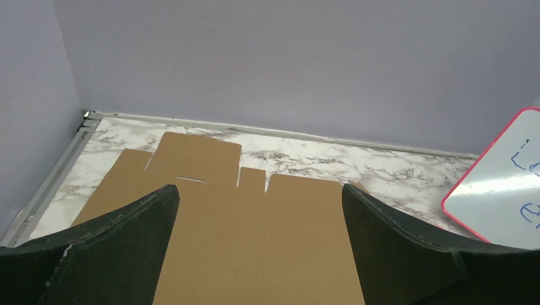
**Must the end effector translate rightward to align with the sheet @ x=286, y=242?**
yes

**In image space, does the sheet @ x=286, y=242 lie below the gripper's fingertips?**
yes

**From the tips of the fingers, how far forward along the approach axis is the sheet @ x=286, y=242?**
approximately 11.4 cm

